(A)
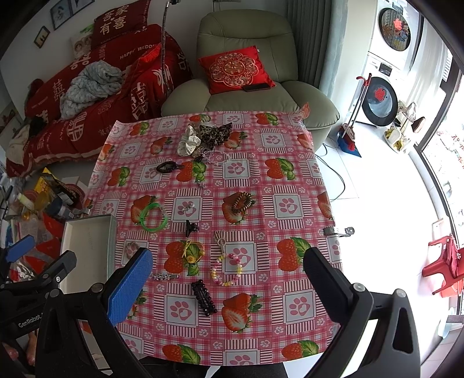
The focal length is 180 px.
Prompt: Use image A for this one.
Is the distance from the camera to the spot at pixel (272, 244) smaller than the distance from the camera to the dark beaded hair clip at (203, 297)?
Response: no

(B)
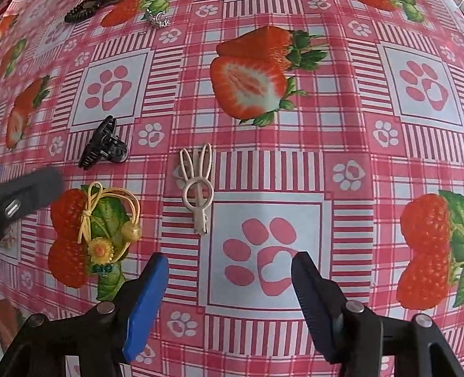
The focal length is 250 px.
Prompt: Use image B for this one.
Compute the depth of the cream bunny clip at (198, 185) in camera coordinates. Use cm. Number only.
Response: 14.9

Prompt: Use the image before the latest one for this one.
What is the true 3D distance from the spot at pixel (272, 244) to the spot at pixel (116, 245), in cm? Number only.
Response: 39.4

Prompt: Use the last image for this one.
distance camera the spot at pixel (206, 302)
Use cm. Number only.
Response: 13.9

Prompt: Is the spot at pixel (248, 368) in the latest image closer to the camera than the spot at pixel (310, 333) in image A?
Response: yes

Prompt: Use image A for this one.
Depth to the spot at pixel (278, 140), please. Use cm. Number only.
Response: 55.3

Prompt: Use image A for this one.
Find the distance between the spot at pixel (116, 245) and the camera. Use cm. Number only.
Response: 39.2

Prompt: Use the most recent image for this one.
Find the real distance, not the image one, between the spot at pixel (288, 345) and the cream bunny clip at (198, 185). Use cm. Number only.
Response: 11.1

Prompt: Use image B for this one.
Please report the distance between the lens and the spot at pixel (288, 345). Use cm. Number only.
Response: 12.6

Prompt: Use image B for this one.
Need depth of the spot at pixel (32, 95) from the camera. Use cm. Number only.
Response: 20.1

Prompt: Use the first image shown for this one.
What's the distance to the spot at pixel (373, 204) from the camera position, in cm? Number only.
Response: 102.6

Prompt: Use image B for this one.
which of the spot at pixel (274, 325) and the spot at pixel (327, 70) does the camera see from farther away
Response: spot at pixel (327, 70)

